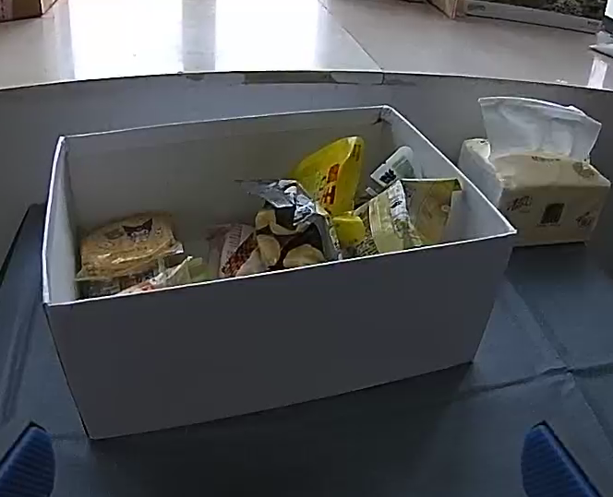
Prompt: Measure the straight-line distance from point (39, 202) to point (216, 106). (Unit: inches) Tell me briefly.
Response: Between point (39, 202) and point (216, 106), the distance is 8.6 inches.

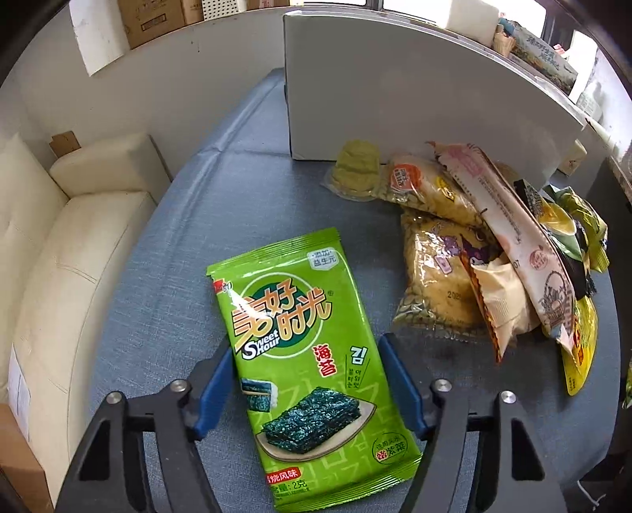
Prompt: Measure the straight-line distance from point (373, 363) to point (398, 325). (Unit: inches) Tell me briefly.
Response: Between point (373, 363) and point (398, 325), the distance is 1.3 inches.

